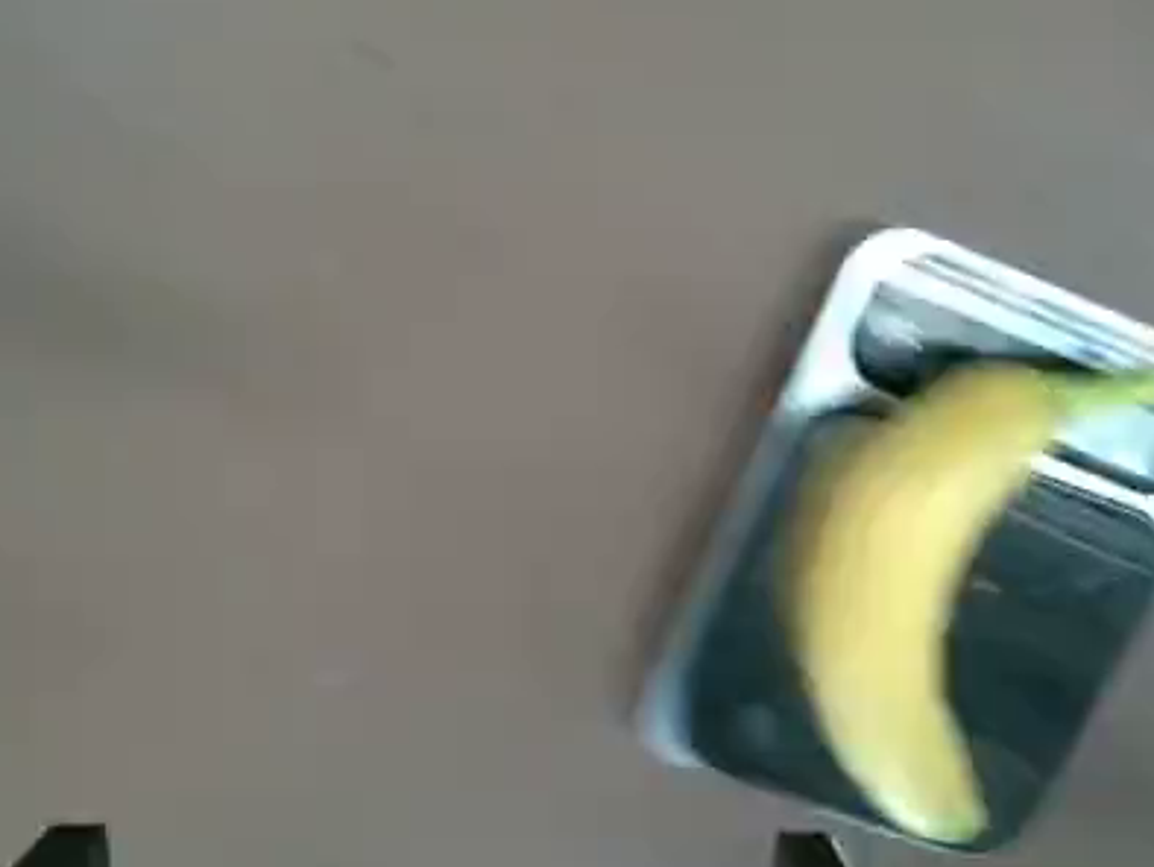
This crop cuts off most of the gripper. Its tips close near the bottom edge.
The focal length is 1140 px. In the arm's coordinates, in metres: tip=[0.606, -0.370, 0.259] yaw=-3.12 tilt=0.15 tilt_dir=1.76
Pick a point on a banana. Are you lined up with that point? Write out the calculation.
Banana: at (891, 522)
Spot straight below the gripper: (478, 427)
Offset right in the image: about 0.133 m
Offset up in the image: about -0.023 m
Image right, in the arm's axes = (cos(yaw), sin(yaw)) = (cos(-3.12), sin(-3.12)) = (-1.000, -0.022)
Image up, in the arm's axes = (-sin(yaw), cos(yaw)) = (0.022, -1.000)
Move = offset right * image right + offset up * image up = 0.133 * (-1.000, -0.022) + (-0.023) * (0.022, -1.000) = (-0.134, 0.020) m
Goal = tip + move = (0.606, -0.370) + (-0.134, 0.020) = (0.472, -0.350) m
Distance to move = sqrt((-0.134)^2 + 0.020^2) = 0.135 m
Lined up (within 0.02 m)? 0.135 >= 0.02, so no
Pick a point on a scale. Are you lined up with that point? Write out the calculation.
Scale: at (1067, 578)
Spot straight below the gripper: (478, 427)
Offset right in the image: about 0.205 m
Offset up in the image: about -0.052 m
Image right, in the arm's axes = (cos(yaw), sin(yaw)) = (cos(-3.12), sin(-3.12)) = (-1.000, -0.022)
Image up, in the arm's axes = (-sin(yaw), cos(yaw)) = (0.022, -1.000)
Move = offset right * image right + offset up * image up = 0.205 * (-1.000, -0.022) + (-0.052) * (0.022, -1.000) = (-0.206, 0.047) m
Goal = tip + move = (0.606, -0.370) + (-0.206, 0.047) = (0.400, -0.323) m
Distance to move = sqrt((-0.206)^2 + 0.047^2) = 0.211 m
Lined up (within 0.02 m)? 0.211 >= 0.02, so no
